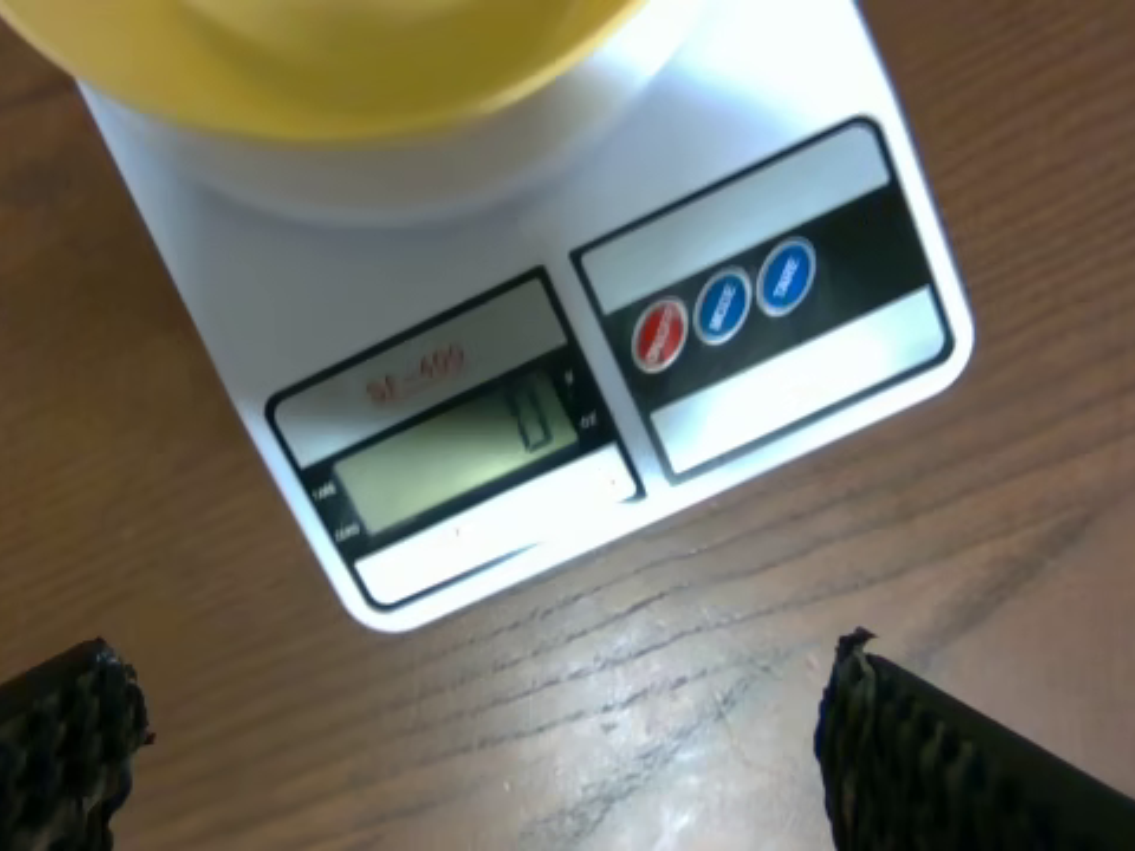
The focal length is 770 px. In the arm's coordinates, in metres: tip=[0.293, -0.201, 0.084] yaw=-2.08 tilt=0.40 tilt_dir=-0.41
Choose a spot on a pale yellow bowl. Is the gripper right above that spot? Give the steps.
Pale yellow bowl: at (325, 72)
Spot straight below the gripper: (496, 557)
Gap right in the image ~ -0.031 m
Gap up in the image ~ 0.095 m
Image right, in the arm's axes = (cos(yaw), sin(yaw)) = (cos(-2.08), sin(-2.08)) = (-0.487, -0.873)
Image up, in the arm's axes = (-sin(yaw), cos(yaw)) = (0.873, -0.487)
Move = gap right * image right + gap up * image up = -0.031 * (-0.487, -0.873) + 0.095 * (0.873, -0.487) = (0.098, -0.019) m
New position = tip + move = (0.293, -0.201) + (0.098, -0.019) = (0.391, -0.220) m
Length of the move = sqrt(0.098**2 + (-0.019)**2) = 0.100 m
Lined up (within 0.02 m)? 0.100 >= 0.02, so no
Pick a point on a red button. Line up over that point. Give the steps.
Red button: at (660, 322)
Spot straight below the gripper: (496, 557)
Gap right in the image ~ 0.035 m
Gap up in the image ~ 0.053 m
Image right, in the arm's axes = (cos(yaw), sin(yaw)) = (cos(-2.08), sin(-2.08)) = (-0.487, -0.873)
Image up, in the arm's axes = (-sin(yaw), cos(yaw)) = (0.873, -0.487)
Move = gap right * image right + gap up * image up = 0.035 * (-0.487, -0.873) + 0.053 * (0.873, -0.487) = (0.029, -0.056) m
New position = tip + move = (0.293, -0.201) + (0.029, -0.056) = (0.322, -0.257) m
Length of the move = sqrt(0.029**2 + (-0.056)**2) = 0.063 m
Already lined up (within 0.02 m)? 0.063 >= 0.02, so no
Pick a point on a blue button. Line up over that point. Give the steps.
Blue button: at (788, 275)
Spot straight below the gripper: (496, 557)
Gap right in the image ~ 0.060 m
Gap up in the image ~ 0.062 m
Image right, in the arm's axes = (cos(yaw), sin(yaw)) = (cos(-2.08), sin(-2.08)) = (-0.487, -0.873)
Image up, in the arm's axes = (-sin(yaw), cos(yaw)) = (0.873, -0.487)
Move = gap right * image right + gap up * image up = 0.060 * (-0.487, -0.873) + 0.062 * (0.873, -0.487) = (0.025, -0.083) m
New position = tip + move = (0.293, -0.201) + (0.025, -0.083) = (0.318, -0.284) m
Length of the move = sqrt(0.025**2 + (-0.083)**2) = 0.087 m
Already lined up (within 0.02 m)? 0.087 >= 0.02, so no
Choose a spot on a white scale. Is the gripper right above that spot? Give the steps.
White scale: at (519, 369)
Spot straight below the gripper: (496, 557)
Gap right in the image ~ 0.004 m
Gap up in the image ~ 0.041 m
Image right, in the arm's axes = (cos(yaw), sin(yaw)) = (cos(-2.08), sin(-2.08)) = (-0.487, -0.873)
Image up, in the arm's axes = (-sin(yaw), cos(yaw)) = (0.873, -0.487)
Move = gap right * image right + gap up * image up = 0.004 * (-0.487, -0.873) + 0.041 * (0.873, -0.487) = (0.034, -0.023) m
New position = tip + move = (0.293, -0.201) + (0.034, -0.023) = (0.327, -0.224) m
Length of the move = sqrt(0.034**2 + (-0.023)**2) = 0.041 m
Lined up (within 0.02 m)? 0.041 >= 0.02, so no
